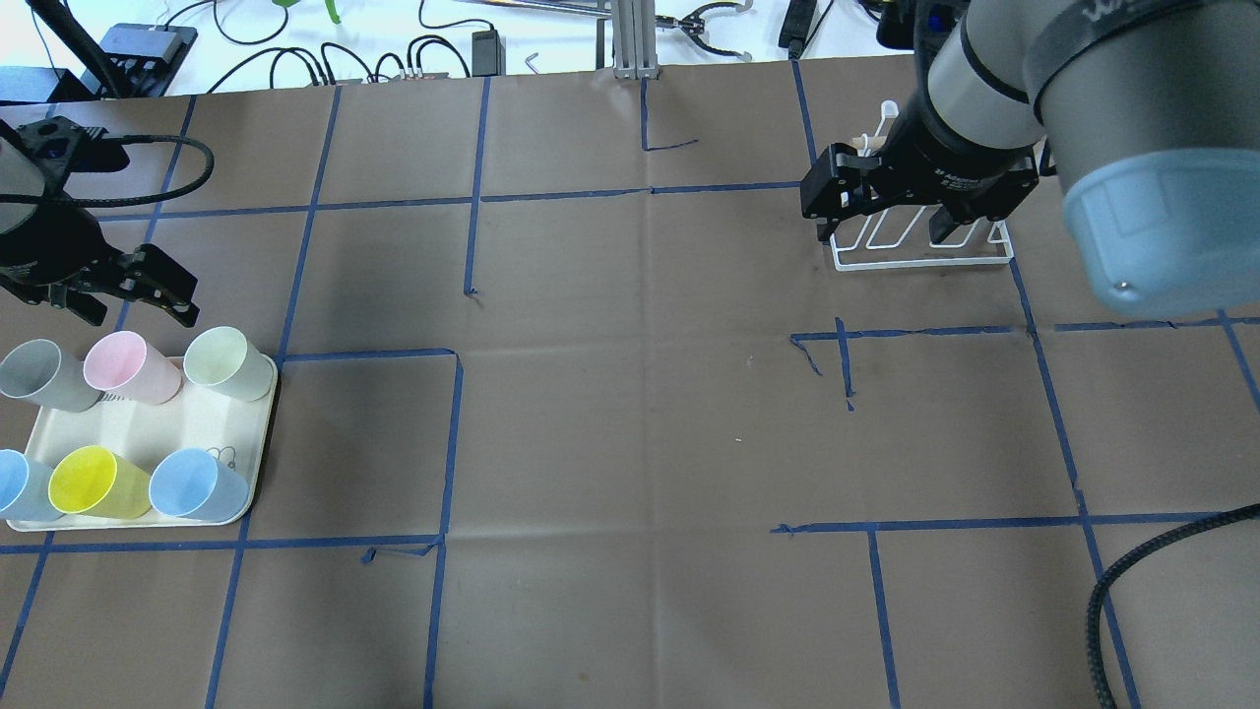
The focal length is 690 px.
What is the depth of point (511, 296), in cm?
92.6
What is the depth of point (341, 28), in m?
1.279
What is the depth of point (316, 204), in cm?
100.2
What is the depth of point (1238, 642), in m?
0.713
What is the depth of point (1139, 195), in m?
0.247
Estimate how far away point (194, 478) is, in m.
0.809
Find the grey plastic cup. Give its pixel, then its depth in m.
(36, 371), 0.856 m
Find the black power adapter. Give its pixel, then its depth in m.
(488, 47), 1.216 m
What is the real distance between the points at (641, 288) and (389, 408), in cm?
35.9
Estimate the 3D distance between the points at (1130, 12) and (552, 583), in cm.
69.7
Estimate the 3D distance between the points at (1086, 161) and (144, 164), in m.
1.239
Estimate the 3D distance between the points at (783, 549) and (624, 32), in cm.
73.9
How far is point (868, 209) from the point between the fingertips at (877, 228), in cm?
7.4
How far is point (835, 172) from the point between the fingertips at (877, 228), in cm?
12.0
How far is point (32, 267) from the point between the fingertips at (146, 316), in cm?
14.1
